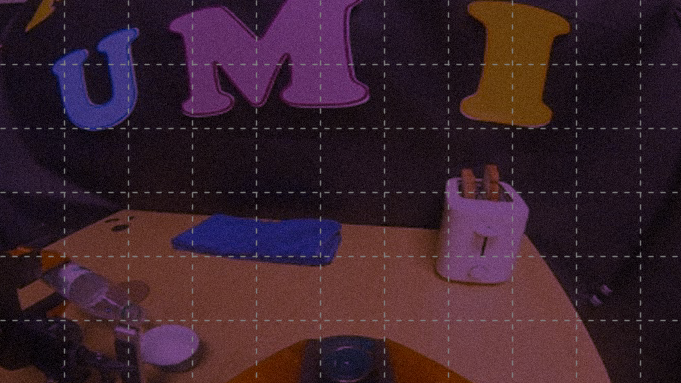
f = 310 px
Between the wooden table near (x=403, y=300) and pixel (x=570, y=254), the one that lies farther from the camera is pixel (x=570, y=254).
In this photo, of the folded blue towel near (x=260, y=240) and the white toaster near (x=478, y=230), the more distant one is the folded blue towel.
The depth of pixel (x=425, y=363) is 105 mm.
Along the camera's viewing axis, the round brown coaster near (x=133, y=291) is 443 mm out.
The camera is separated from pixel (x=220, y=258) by 575 mm.
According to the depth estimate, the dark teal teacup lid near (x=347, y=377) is 104 mm from the camera.
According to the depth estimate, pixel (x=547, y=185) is 552 mm from the camera.
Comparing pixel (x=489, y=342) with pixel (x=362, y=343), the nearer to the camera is pixel (x=362, y=343).
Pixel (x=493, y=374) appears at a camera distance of 262 mm.
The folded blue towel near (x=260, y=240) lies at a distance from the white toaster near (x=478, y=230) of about 425 mm.
